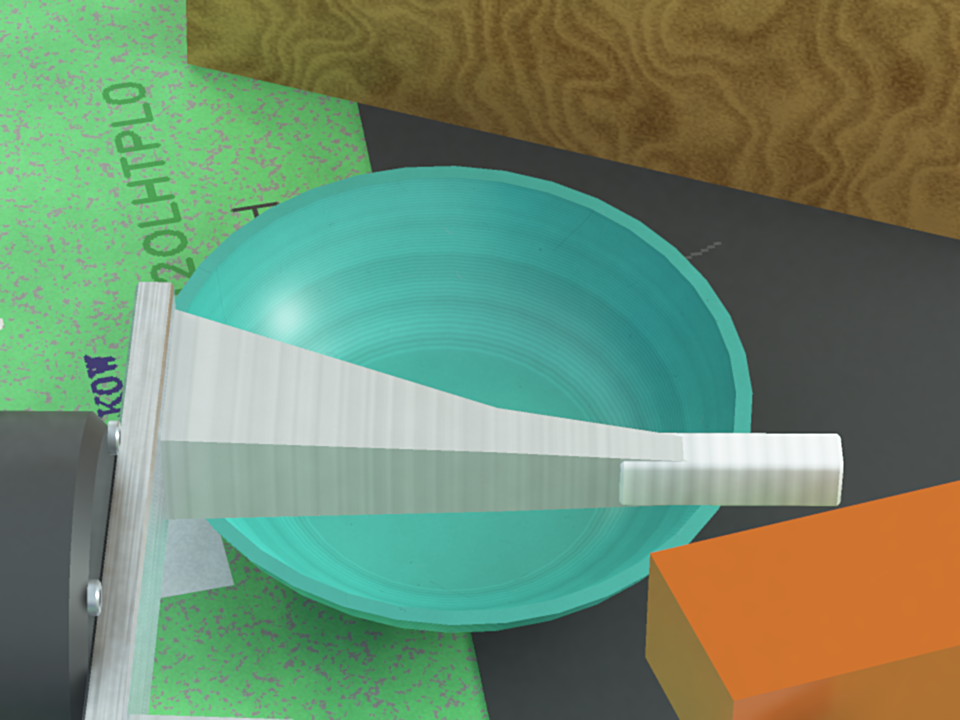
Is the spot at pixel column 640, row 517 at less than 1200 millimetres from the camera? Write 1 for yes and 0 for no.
1

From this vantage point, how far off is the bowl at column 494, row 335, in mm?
Its depth is about 712 millimetres.

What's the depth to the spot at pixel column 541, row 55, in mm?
I'd estimate 736 millimetres.

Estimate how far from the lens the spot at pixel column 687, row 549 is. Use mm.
The camera is 527 millimetres from the spot at pixel column 687, row 549.

